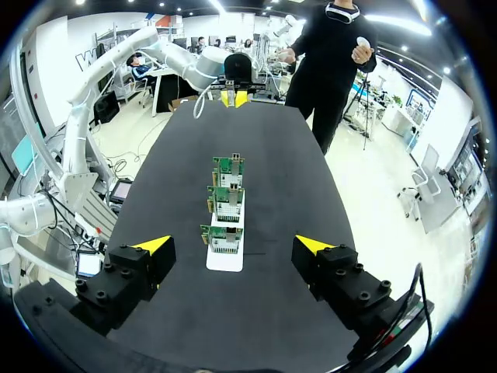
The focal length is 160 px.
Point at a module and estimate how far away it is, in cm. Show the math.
Location: (223, 238)
Edges: (202, 238), (239, 241)
Span in the image = sqrt((239 - 202)**2 + (241 - 238)**2) = 37 px
Real span ~ 6.6 cm
Distance = focal length * real span / span in the image = 160 * 6.6 / 37 = 28.5 cm
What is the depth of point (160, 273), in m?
0.076
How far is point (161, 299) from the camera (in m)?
0.258
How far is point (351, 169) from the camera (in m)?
1.708
